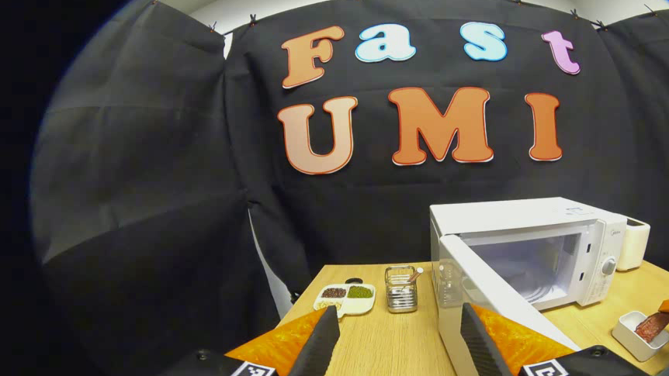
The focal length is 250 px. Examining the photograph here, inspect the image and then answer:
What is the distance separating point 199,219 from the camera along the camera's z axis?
0.80 meters

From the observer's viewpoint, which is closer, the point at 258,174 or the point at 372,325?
the point at 372,325

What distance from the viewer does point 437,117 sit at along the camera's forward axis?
76.3 centimetres

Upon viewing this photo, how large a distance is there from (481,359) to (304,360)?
84mm

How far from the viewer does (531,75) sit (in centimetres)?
64.4

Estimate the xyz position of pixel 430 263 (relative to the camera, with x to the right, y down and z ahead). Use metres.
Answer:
(0.323, 0.300, 0.772)

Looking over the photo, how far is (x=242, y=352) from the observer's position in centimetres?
8.8

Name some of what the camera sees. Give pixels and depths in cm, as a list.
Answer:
- compartment tray [344,296]: 60.9 cm
- metal holder [402,288]: 54.0 cm
- open microwave door [478,293]: 18.8 cm

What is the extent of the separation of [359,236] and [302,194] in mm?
296

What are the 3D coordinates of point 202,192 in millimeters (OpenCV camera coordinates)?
(-503, 10, 847)

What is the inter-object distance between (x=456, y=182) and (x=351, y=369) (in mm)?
717

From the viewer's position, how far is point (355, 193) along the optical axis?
0.90m

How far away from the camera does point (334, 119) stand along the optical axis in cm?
87.7

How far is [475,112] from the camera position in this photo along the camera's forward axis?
725mm

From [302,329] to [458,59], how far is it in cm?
99.8

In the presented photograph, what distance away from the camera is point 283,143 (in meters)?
0.98

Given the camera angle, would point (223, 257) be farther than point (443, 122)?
Yes

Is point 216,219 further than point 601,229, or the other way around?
point 216,219
